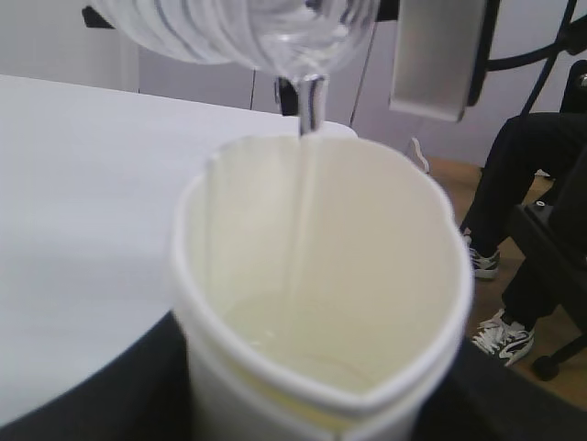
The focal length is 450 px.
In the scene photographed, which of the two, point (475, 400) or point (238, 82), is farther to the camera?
point (238, 82)

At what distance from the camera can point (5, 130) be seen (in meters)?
0.405

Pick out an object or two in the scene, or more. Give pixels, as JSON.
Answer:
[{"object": "water", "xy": [311, 102]}]

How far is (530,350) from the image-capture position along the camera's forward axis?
1.194 m

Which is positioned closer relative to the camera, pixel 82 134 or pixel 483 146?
pixel 82 134

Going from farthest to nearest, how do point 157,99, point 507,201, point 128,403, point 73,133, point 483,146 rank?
point 483,146 > point 507,201 > point 157,99 > point 73,133 > point 128,403

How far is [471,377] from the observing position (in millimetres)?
78

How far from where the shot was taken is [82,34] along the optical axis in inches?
43.69

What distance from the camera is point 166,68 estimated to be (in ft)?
5.165

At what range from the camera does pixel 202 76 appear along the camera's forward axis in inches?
63.32

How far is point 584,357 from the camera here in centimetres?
120.9

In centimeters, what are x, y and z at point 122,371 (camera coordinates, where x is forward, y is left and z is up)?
(8.1, 3.0, -2.9)

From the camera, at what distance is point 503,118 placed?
2.068m

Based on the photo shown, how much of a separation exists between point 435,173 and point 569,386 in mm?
1127

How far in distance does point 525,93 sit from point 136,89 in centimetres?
162.4

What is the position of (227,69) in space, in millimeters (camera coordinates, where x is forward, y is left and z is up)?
(1591, 231, 478)

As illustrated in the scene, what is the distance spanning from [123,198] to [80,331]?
0.129m
